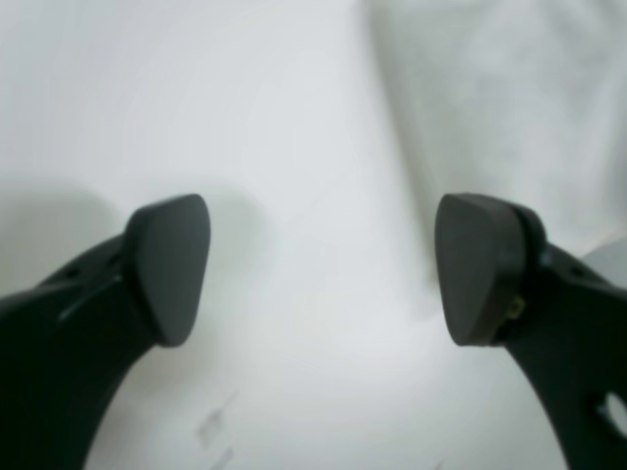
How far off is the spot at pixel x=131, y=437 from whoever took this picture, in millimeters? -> It's about 162 millimeters away.
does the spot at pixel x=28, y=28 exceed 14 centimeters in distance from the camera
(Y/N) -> Y
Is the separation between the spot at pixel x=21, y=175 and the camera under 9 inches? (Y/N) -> Y
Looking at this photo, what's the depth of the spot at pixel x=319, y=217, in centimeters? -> Maybe 19.6 centimeters.
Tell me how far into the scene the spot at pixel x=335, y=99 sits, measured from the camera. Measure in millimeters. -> About 207 millimeters.
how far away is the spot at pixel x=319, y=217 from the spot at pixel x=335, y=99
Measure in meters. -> ~0.070 meters
